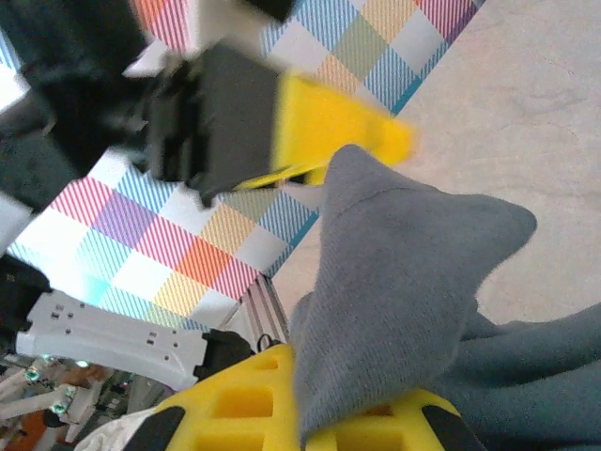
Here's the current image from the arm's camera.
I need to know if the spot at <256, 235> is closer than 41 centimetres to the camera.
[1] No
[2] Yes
1
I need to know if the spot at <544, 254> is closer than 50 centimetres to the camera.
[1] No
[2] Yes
2
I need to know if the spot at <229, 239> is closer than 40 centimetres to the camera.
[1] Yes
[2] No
2
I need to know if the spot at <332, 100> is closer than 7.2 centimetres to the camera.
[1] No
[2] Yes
1
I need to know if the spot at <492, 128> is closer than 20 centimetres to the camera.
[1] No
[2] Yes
1
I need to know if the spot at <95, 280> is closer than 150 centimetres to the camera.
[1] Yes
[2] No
1
